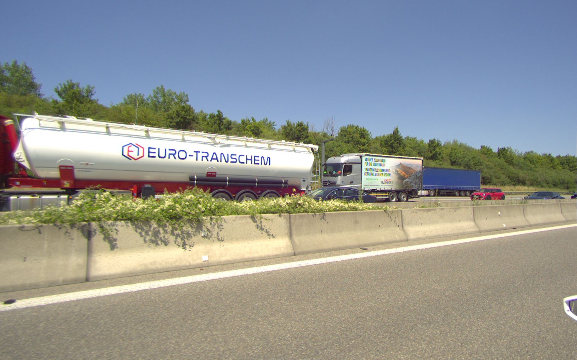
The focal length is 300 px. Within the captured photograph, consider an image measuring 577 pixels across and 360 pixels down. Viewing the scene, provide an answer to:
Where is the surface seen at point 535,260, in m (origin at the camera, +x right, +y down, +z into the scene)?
(4.91, 1.52, 5.92)

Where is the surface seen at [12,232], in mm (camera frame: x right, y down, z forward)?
(-3771, 650, 4008)

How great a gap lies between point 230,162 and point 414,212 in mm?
8815

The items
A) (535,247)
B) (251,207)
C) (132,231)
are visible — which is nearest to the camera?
(132,231)

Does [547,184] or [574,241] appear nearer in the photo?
[574,241]

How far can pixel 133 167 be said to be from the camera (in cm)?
1232

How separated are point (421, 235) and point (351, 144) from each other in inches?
1843

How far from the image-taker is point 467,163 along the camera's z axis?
224ft

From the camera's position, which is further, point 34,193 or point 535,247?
point 34,193

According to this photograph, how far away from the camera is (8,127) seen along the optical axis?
10285 millimetres

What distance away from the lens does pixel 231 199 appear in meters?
7.00

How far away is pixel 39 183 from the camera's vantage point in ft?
36.5

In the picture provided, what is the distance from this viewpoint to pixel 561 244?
7.47 meters

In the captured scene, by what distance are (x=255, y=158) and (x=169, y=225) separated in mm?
10022

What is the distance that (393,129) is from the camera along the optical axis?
60633 mm

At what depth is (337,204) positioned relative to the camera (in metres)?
7.58

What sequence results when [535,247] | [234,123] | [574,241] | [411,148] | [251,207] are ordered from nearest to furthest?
[251,207] < [535,247] < [574,241] < [234,123] < [411,148]

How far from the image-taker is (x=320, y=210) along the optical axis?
6699 millimetres

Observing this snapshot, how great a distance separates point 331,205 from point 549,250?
5073 mm

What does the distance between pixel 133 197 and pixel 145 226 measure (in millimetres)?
1258

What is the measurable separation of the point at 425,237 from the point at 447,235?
3.46 ft

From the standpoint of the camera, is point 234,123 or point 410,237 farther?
point 234,123

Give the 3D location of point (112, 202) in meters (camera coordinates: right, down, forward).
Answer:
(-3.27, 0.36, 5.42)
